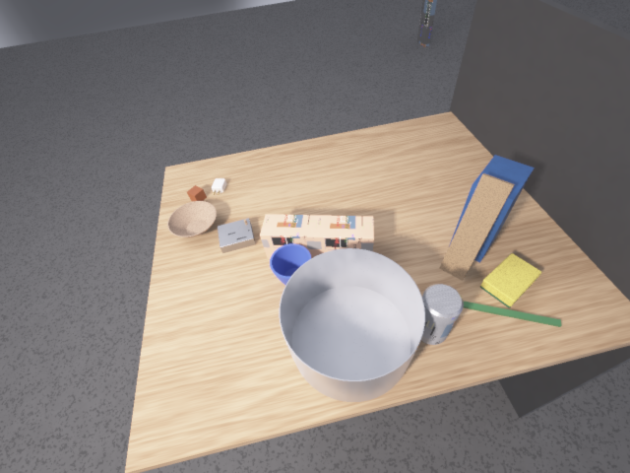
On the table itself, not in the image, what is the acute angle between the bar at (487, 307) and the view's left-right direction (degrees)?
16
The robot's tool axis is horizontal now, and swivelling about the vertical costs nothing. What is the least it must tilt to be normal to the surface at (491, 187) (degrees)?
17
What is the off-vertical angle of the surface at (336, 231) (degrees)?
90
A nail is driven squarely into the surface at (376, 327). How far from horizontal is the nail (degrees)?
90
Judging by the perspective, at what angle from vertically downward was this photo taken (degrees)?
40
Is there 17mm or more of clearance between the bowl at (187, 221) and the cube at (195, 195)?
Yes
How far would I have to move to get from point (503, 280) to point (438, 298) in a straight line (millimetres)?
210
